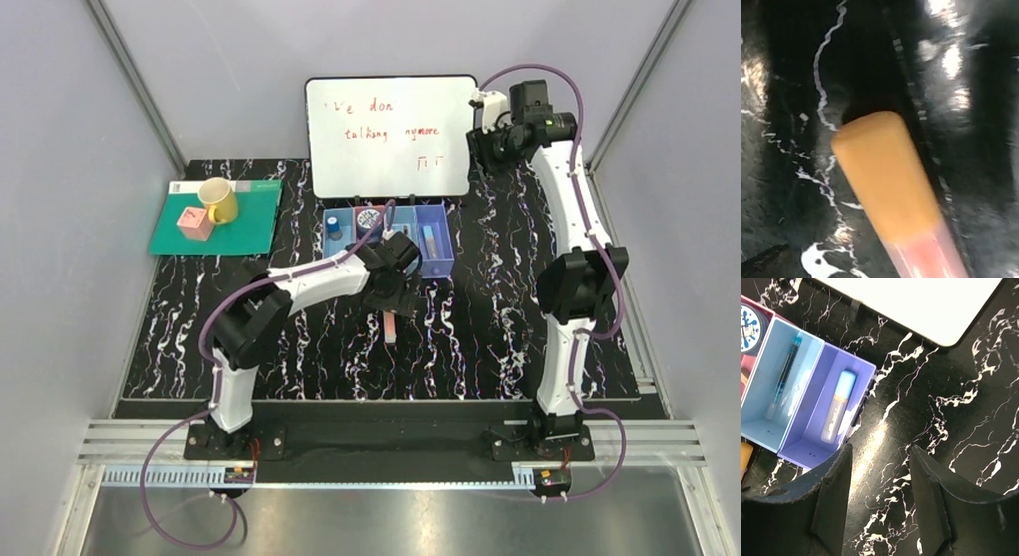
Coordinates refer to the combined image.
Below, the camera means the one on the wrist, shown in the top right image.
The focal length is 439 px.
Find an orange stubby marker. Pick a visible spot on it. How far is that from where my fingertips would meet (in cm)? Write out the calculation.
Where the fingertips would meet: pixel (915, 258), depth ≈ 14.9 cm
Orange stubby marker: pixel (910, 238), depth ≈ 15.1 cm
Forward = object depth − fingertip depth = 15.1 − 14.9 = 0.2 cm
Right of the fingertips ≈ -0.2 cm
Down from the fingertips ≈ -0.7 cm
Straight-line distance = √(forward² + right² + down²) = √(0.2² + (-0.2)² + (-0.7)²) = 0.8 cm
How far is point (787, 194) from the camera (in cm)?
15.8
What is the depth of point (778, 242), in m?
0.17
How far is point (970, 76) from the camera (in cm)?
14.4
